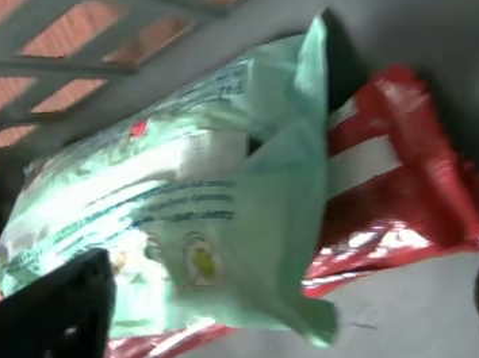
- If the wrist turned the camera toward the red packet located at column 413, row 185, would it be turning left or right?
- Right.
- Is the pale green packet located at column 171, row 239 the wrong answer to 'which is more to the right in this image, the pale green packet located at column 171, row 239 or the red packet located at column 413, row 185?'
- Yes.
